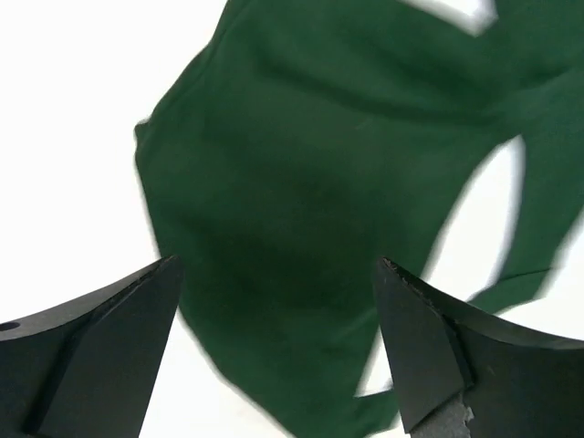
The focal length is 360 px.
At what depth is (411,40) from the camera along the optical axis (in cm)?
19.6

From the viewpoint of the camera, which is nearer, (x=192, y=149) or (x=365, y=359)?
(x=192, y=149)

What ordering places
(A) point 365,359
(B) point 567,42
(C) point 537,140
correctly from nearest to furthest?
(B) point 567,42 < (C) point 537,140 < (A) point 365,359

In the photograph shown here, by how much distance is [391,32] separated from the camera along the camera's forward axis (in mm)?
194

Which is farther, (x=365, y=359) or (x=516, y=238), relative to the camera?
(x=365, y=359)

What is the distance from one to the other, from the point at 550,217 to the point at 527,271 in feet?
0.133

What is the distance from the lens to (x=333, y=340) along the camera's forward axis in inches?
10.24

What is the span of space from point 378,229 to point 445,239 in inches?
1.94

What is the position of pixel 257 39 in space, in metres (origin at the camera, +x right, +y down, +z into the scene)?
(-0.019, -0.100, 0.193)

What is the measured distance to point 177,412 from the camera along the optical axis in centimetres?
29.1

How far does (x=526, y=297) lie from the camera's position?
0.835 feet

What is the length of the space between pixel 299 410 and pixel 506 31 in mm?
293

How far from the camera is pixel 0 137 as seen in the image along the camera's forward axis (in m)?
0.223

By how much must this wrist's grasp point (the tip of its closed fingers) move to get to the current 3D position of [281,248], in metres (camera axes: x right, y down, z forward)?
(-0.001, -0.001, 0.085)

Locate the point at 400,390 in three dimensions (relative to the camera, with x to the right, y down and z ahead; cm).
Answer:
(3.5, 5.3, 11.4)

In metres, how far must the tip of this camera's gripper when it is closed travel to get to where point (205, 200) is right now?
0.091

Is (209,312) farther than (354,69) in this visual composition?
Yes

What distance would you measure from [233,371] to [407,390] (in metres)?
0.192

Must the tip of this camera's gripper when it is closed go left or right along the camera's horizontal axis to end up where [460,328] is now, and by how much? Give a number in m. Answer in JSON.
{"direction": "right", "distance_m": 0.043}

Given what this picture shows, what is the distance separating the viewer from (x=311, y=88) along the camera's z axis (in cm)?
20.3

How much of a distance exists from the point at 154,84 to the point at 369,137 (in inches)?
5.20

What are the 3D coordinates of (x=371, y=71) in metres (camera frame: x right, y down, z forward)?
(0.045, -0.086, 0.200)

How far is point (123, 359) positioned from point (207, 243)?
0.447 ft

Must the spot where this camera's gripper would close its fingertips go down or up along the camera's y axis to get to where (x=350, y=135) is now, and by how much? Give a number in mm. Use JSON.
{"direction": "up", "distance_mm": 69}

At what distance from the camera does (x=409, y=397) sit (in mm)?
106

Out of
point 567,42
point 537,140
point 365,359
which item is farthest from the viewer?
point 365,359

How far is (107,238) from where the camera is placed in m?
0.244
